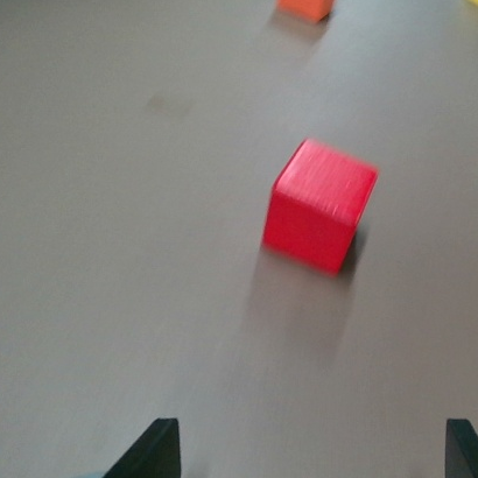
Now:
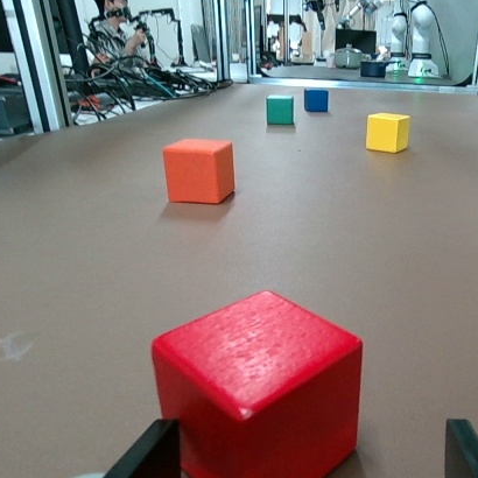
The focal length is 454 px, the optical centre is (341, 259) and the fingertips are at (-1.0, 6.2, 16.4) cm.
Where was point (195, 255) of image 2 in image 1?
[295, 71]
